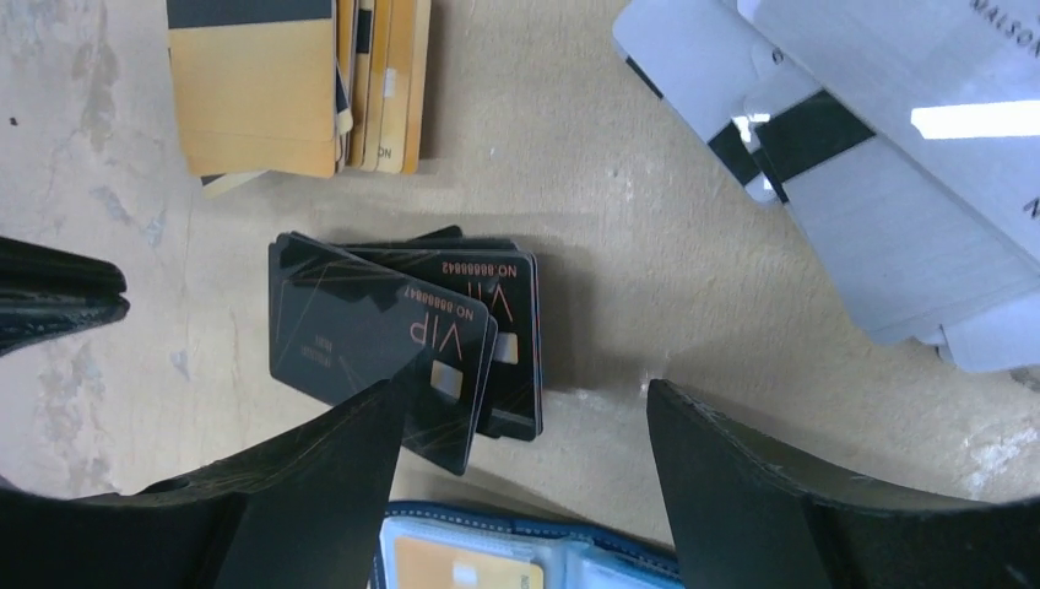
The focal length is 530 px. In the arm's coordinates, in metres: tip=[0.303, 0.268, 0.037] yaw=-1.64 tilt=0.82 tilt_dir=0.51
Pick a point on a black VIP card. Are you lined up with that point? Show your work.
Black VIP card: at (369, 325)
Going straight down, the gripper lands at: (527, 393)
Offset right in the image ≈ -0.052 m
Offset up in the image ≈ 0.015 m
Image right, in the arm's axes = (cos(yaw), sin(yaw)) = (cos(-1.64), sin(-1.64)) = (-0.069, -0.998)
Image up, in the arm's axes = (-sin(yaw), cos(yaw)) = (0.998, -0.069)
Move = offset right × image right + offset up × image up = -0.052 × (-0.069, -0.998) + 0.015 × (0.998, -0.069) = (0.019, 0.051) m
Goal = tip + move = (0.303, 0.268) + (0.019, 0.051) = (0.322, 0.319) m
Distance to move = √(0.019² + 0.051²) = 0.054 m
Lined up (within 0.02 m)? 0.054 ≥ 0.02, so no
